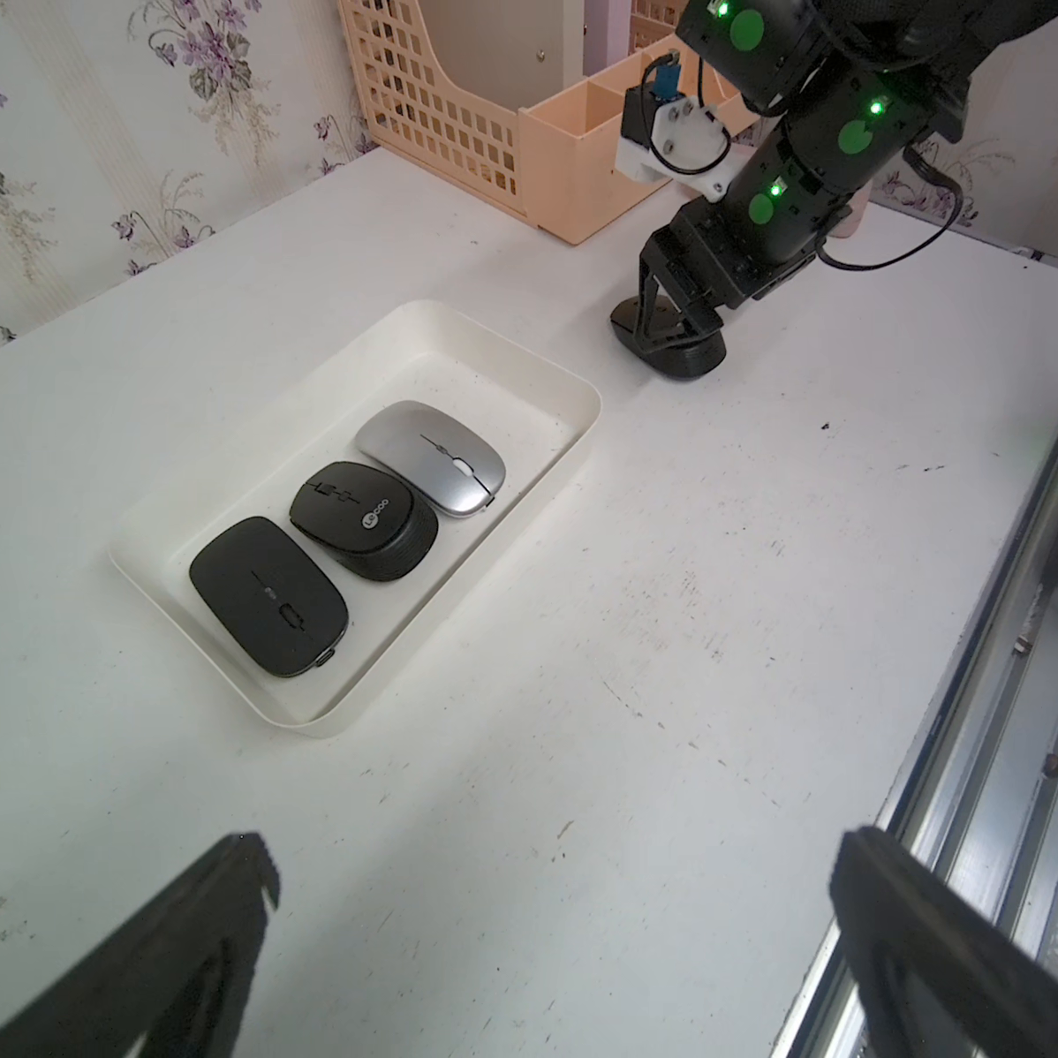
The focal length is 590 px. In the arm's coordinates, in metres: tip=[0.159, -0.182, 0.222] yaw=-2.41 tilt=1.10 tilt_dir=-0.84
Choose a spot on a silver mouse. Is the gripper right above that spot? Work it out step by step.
Silver mouse: pixel (419, 442)
Going straight down, the gripper lands at: (561, 939)
Error right in the picture ≈ -0.099 m
Error up in the picture ≈ 0.280 m
Picture right, in the arm's axes = (cos(yaw), sin(yaw)) = (cos(-2.41), sin(-2.41)) = (-0.744, -0.668)
Picture up, in the arm's axes = (-sin(yaw), cos(yaw)) = (0.668, -0.744)
Move = error right * picture right + error up * picture up = -0.099 * (-0.744, -0.668) + 0.280 * (0.668, -0.744) = (0.261, -0.142) m
Goal = tip + move = (0.159, -0.182) + (0.261, -0.142) = (0.420, -0.324) m
Length of the move = sqrt(0.261^2 + (-0.142)^2) = 0.297 m
Lined up (within 0.02 m)? 0.297 >= 0.02, so no
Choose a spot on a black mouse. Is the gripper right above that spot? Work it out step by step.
Black mouse: pixel (260, 581)
Going straight down, the gripper lands at: (561, 939)
Error right in the picture ≈ -0.173 m
Error up in the picture ≈ 0.162 m
Picture right, in the arm's axes = (cos(yaw), sin(yaw)) = (cos(-2.41), sin(-2.41)) = (-0.744, -0.668)
Picture up, in the arm's axes = (-sin(yaw), cos(yaw)) = (0.668, -0.744)
Move = error right * picture right + error up * picture up = -0.173 * (-0.744, -0.668) + 0.162 * (0.668, -0.744) = (0.237, -0.005) m
Goal = tip + move = (0.159, -0.182) + (0.237, -0.005) = (0.396, -0.187) m
Length of the move = sqrt(0.237^2 + (-0.005)^2) = 0.237 m
Lined up (within 0.02 m)? 0.237 >= 0.02, so no
